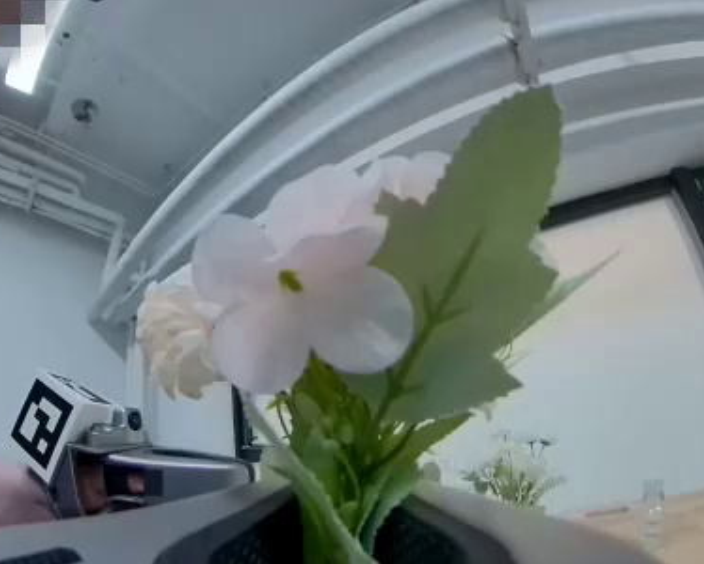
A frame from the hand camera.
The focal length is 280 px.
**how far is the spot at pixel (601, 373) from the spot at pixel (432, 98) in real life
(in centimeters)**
114.9 cm

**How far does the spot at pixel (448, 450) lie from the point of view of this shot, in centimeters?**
105.1 cm

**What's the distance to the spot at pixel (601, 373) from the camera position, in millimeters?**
854 mm

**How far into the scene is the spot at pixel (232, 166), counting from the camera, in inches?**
40.8 in

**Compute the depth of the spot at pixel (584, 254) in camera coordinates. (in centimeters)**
102.7 cm

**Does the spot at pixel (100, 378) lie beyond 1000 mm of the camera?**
Yes

